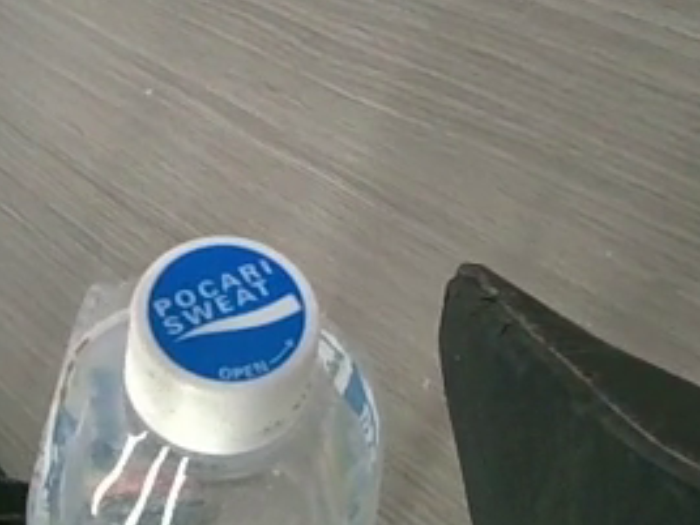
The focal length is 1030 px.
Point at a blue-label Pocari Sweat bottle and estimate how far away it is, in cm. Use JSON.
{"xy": [210, 461], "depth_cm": 16.5}
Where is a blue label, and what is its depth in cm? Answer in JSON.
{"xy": [225, 309], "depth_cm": 15.7}
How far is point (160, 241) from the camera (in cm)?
49.2
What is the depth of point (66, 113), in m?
0.549
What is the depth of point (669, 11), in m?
0.352
